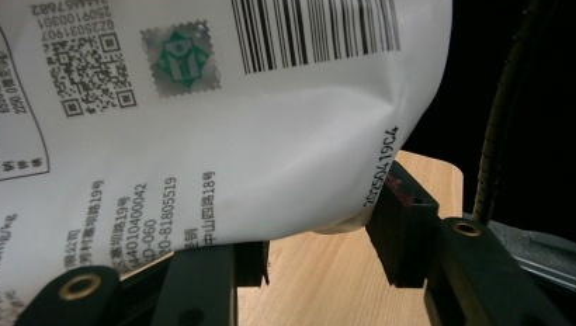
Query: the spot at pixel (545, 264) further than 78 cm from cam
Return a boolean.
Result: True
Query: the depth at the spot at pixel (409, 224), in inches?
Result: Maybe 2.9 in.
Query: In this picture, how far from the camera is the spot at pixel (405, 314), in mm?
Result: Roughly 201 mm.
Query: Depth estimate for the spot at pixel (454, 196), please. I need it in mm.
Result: 316 mm from the camera.
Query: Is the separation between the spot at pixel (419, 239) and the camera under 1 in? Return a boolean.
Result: False
